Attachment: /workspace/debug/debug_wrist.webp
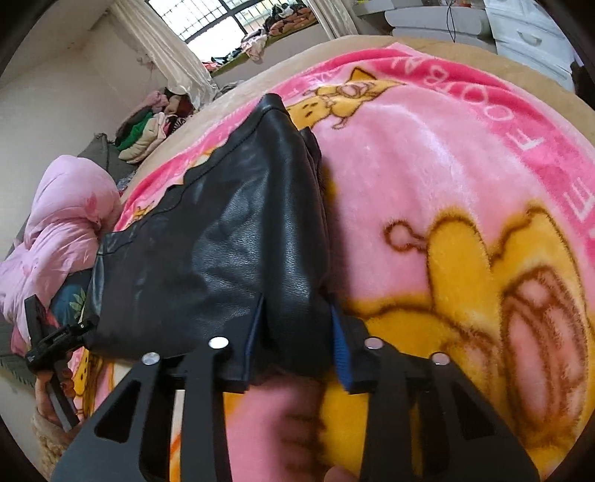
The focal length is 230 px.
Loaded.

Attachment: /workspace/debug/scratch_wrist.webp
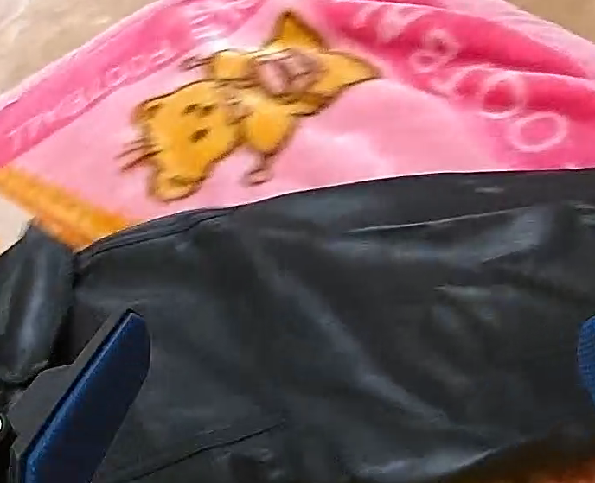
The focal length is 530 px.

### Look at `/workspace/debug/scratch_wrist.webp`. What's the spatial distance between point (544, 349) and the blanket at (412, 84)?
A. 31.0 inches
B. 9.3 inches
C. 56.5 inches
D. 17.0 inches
B

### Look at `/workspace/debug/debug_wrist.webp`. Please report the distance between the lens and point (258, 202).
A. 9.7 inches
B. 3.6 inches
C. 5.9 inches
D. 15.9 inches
C

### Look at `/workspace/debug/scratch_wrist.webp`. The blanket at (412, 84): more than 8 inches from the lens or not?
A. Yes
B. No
A

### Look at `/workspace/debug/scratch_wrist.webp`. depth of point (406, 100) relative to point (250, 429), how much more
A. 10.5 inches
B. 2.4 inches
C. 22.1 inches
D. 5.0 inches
D

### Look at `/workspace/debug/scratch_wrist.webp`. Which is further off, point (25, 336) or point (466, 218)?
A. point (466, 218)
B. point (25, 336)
B

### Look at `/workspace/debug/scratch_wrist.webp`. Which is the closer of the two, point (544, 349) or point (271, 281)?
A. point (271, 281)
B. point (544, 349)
B

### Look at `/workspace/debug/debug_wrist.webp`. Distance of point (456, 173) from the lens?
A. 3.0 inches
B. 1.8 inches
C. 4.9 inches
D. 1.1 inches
C

